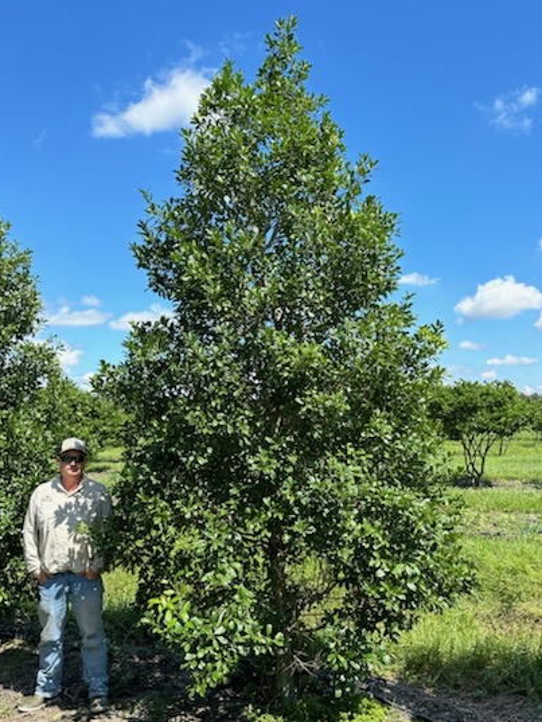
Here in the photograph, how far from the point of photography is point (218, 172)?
14.4 ft

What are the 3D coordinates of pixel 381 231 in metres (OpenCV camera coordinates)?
(0.79, -0.92, 4.28)

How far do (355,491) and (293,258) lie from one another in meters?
1.71

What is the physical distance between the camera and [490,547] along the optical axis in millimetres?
9723

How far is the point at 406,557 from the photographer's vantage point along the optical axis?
3590mm

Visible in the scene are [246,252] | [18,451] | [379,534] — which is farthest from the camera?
[18,451]

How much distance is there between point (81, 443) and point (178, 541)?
4.57 ft

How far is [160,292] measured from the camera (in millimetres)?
4602

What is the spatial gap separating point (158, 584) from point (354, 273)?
2634 mm

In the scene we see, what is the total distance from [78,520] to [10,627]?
2.91 metres

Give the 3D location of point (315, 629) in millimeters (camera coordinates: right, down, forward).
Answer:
(309, 1876, 4055)

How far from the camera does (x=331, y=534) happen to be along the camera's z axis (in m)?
3.60

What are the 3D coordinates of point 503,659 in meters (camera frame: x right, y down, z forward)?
(2.06, 2.64, 5.16)

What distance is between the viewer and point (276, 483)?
379 cm

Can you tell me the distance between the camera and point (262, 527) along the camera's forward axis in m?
3.75

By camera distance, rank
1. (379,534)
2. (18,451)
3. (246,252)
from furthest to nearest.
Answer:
(18,451) > (246,252) > (379,534)

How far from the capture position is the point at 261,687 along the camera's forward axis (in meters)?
4.51

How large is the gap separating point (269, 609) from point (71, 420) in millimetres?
3283

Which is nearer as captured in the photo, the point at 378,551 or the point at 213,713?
the point at 378,551

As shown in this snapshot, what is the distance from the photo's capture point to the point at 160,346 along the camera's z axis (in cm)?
422

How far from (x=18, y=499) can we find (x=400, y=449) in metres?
3.52

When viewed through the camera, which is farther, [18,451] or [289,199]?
[18,451]

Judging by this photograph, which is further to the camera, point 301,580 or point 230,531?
point 301,580
